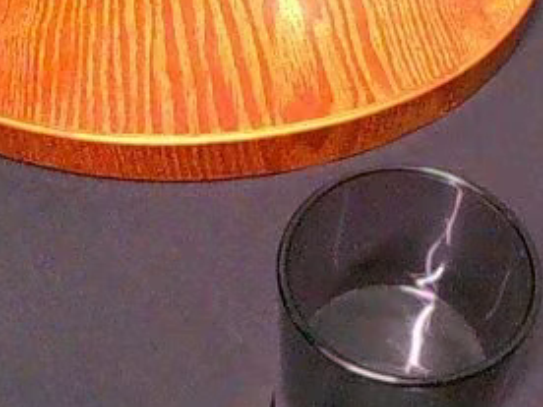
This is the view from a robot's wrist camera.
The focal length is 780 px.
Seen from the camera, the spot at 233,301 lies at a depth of twenty-five centimetres.
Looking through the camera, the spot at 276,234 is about twenty-seven centimetres away.
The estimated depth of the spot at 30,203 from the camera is twenty-eight centimetres.
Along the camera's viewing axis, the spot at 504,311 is twenty-one centimetres out.
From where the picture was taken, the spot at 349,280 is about twenty-four centimetres away.
